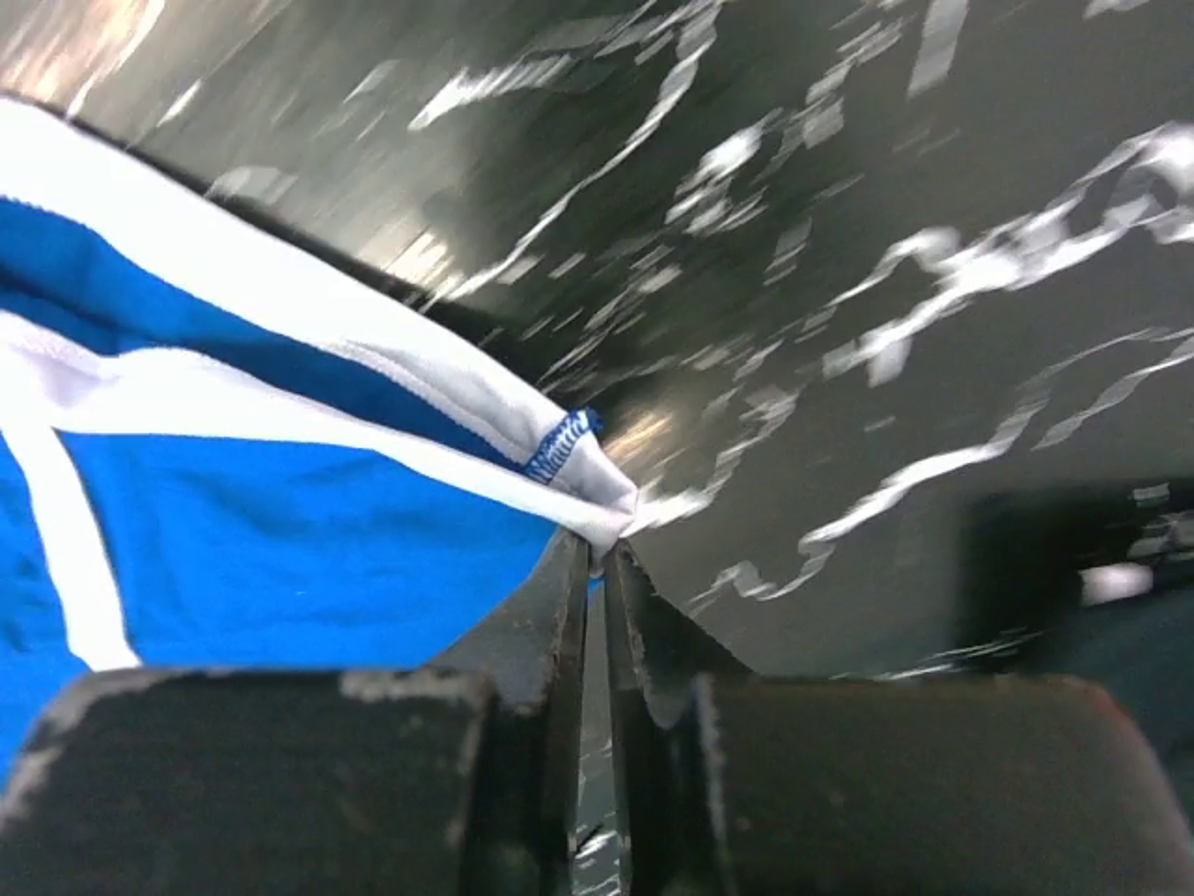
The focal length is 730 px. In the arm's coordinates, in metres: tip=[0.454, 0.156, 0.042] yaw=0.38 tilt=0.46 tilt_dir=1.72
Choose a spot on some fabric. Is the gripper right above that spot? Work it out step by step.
Fabric: at (263, 467)
Going straight down, the gripper lands at: (588, 515)
Error right in the image ≈ -0.069 m
Error up in the image ≈ 0.013 m
Image right, in the arm's axes = (cos(yaw), sin(yaw)) = (cos(0.38), sin(0.38)) = (0.929, 0.371)
Image up, in the arm's axes = (-sin(yaw), cos(yaw)) = (-0.371, 0.929)
Move = error right × image right + error up × image up = -0.069 × (0.929, 0.371) + 0.013 × (-0.371, 0.929) = (-0.069, -0.014) m
Goal = tip + move = (0.454, 0.156) + (-0.069, -0.014) = (0.385, 0.142) m
Distance to move = √((-0.069)² + (-0.014)²) = 0.070 m
Lined up (within 0.02 m)? 0.070 ≥ 0.02, so no
